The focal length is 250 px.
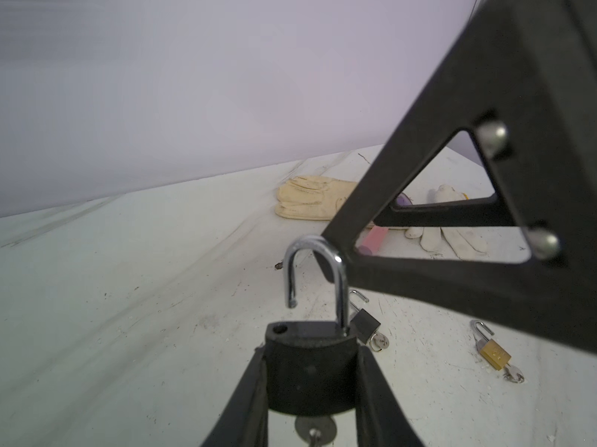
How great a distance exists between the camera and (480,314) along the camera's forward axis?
2.29 inches

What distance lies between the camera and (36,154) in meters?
0.434

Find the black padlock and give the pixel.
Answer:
[310, 367]

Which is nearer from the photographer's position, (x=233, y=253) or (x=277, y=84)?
(x=233, y=253)

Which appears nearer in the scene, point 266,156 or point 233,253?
point 233,253

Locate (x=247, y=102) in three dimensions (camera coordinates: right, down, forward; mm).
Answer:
(-101, -228, 512)

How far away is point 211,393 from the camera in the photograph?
260 millimetres

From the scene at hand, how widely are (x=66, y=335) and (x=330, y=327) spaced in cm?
35.2

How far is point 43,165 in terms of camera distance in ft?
1.466

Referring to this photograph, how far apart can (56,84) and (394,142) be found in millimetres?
536

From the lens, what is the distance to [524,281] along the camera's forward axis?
0.168 feet

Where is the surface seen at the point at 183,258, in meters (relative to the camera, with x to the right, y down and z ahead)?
(-0.168, 0.048, 0.384)

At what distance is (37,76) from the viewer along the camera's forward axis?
383mm

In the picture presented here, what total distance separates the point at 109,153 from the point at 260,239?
0.315 metres

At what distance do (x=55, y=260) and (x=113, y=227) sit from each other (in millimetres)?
80

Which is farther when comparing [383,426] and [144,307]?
[144,307]

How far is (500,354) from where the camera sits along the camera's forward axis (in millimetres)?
277

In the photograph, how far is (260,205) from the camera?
47.8 cm
